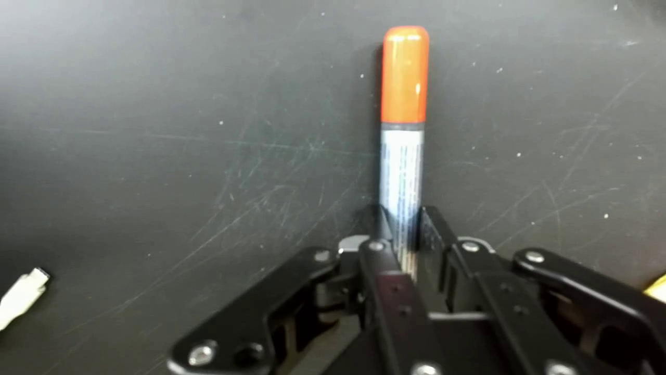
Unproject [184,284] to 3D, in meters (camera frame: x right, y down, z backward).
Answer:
(-0.074, 0.047, -0.188)

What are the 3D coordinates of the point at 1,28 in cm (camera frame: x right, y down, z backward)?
(-13.8, -6.6, -15.7)

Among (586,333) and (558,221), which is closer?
(586,333)

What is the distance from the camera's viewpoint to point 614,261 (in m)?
0.196

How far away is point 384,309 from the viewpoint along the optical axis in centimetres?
9.0

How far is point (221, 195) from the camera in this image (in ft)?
0.586

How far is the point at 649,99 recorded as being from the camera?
0.576ft

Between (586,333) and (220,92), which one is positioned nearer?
(586,333)

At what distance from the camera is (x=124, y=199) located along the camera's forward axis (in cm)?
17.6

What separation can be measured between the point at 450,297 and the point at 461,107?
0.283ft

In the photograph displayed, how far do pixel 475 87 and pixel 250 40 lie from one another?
101 mm

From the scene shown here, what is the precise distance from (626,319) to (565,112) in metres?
0.110

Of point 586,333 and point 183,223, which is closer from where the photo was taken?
point 586,333

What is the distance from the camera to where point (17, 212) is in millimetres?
177

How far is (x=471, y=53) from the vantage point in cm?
16.8

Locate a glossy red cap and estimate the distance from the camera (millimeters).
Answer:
(405, 78), 151 millimeters

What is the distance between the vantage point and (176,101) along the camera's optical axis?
16.7cm

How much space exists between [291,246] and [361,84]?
8.3cm
